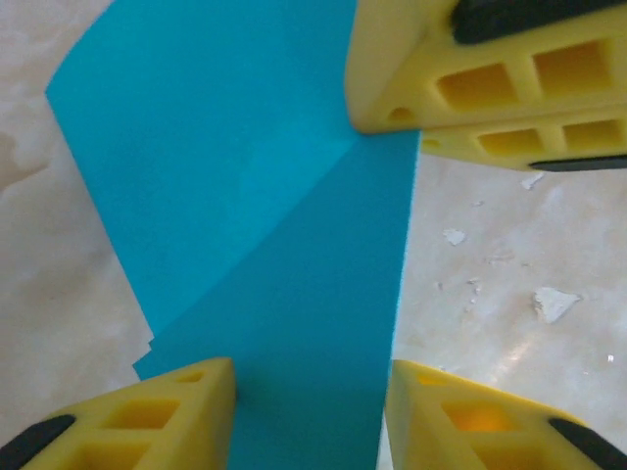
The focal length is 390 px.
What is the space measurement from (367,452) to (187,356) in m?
0.060

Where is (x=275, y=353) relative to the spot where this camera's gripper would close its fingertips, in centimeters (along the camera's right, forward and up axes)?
(-0.9, 0.5, 0.5)

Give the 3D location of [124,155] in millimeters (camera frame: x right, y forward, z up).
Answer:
(-62, 131, 28)

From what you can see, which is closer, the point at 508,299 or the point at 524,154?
the point at 524,154

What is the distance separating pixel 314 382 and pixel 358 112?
2.47 inches

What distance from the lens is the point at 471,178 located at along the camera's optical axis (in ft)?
0.492

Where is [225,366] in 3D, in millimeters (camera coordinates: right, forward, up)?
(-18, 86, -29)

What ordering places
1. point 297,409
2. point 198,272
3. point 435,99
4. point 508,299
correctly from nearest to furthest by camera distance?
1. point 435,99
2. point 297,409
3. point 198,272
4. point 508,299

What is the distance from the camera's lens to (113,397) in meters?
0.072

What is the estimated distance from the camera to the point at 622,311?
0.141 m

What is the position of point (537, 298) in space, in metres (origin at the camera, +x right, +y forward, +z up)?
(0.085, 0.141, -0.022)

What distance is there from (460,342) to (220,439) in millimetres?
92

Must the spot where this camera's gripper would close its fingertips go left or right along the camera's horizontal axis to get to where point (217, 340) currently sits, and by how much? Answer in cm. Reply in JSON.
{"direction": "left", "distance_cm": 2.7}

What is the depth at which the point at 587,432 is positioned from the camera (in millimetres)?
61

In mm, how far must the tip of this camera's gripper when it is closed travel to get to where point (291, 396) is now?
7

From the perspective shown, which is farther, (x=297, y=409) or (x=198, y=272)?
(x=198, y=272)

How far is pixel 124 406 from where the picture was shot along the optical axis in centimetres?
6.9

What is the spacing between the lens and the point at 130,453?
0.194 ft

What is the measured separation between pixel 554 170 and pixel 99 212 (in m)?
0.140

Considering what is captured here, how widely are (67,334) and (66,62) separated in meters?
0.099

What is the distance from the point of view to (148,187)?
127mm

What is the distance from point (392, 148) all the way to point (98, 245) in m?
0.111

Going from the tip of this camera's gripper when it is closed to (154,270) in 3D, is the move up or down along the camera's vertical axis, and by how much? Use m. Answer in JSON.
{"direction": "up", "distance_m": 0.023}

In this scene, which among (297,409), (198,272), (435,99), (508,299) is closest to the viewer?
(435,99)

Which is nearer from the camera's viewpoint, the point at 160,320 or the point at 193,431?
the point at 193,431

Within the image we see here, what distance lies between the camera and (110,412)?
0.217ft

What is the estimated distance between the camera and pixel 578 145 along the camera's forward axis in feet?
0.213
